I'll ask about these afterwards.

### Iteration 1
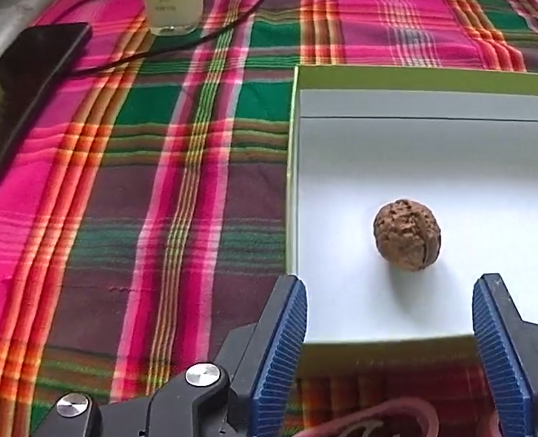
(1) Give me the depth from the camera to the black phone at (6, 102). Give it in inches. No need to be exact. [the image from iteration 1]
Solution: 10 inches.

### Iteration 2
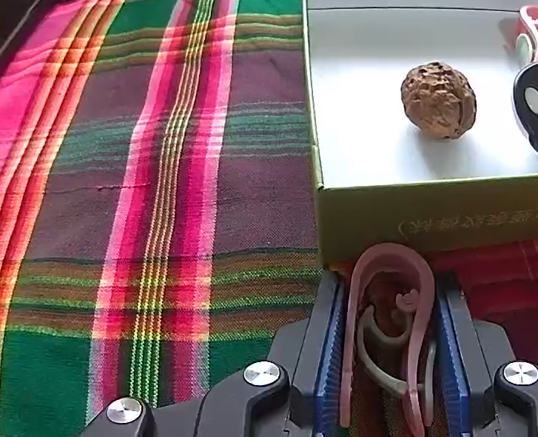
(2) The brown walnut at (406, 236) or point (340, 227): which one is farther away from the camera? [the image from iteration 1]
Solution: Point (340, 227).
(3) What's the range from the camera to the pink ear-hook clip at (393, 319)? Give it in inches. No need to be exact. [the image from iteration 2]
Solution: 5 inches.

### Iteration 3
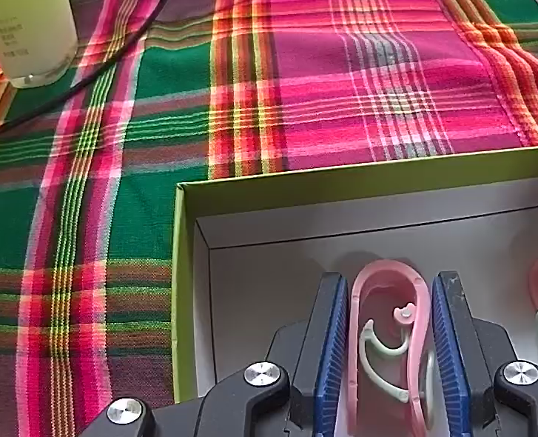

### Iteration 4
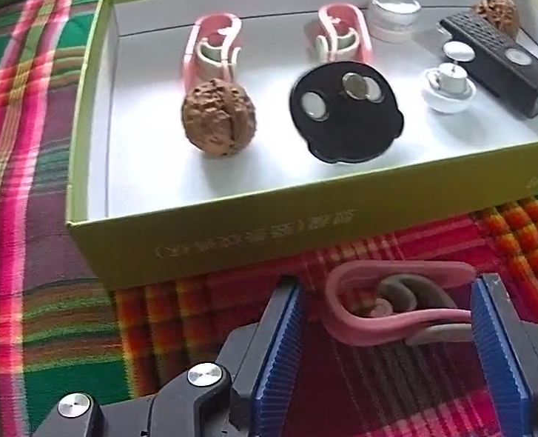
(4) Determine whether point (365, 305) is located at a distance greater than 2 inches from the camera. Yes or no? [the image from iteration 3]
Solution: Yes.

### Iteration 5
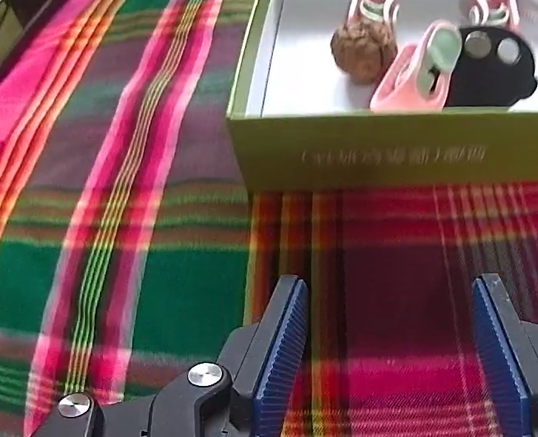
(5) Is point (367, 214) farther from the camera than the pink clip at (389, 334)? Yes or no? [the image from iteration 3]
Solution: Yes.
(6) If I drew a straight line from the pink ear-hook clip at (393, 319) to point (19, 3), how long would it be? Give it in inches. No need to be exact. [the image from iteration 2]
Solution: 11 inches.
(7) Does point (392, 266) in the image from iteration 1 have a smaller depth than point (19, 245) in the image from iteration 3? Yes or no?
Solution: No.
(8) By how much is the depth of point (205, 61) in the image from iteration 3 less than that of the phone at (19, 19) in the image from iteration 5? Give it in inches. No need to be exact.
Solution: 3 inches.
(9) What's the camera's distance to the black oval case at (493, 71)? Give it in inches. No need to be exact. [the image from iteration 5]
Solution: 6 inches.
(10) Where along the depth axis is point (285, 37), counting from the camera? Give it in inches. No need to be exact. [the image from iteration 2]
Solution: 8 inches.
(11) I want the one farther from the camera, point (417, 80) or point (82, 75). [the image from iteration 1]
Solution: Point (82, 75).
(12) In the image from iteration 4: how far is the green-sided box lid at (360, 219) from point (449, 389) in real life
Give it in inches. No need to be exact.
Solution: 2 inches.
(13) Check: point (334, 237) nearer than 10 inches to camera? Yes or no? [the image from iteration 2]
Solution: Yes.
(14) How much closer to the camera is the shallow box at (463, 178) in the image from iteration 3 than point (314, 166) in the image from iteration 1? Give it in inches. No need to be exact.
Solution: 4 inches.
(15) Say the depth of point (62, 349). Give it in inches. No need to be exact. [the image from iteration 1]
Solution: 7 inches.
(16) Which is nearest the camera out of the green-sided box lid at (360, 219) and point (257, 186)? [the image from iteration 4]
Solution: The green-sided box lid at (360, 219).
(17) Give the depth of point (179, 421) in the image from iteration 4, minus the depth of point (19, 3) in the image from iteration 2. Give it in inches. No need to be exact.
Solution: -7 inches.
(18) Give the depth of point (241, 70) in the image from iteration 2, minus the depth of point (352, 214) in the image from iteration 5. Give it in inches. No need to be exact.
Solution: 2 inches.
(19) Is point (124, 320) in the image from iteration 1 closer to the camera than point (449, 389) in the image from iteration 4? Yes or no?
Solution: No.
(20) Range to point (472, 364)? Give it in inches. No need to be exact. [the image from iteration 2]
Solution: 3 inches.
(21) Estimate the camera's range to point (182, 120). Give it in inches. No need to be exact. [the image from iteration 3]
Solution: 7 inches.
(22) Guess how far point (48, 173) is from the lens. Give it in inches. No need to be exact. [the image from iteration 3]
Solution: 7 inches.
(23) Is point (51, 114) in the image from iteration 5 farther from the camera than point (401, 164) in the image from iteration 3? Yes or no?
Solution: Yes.
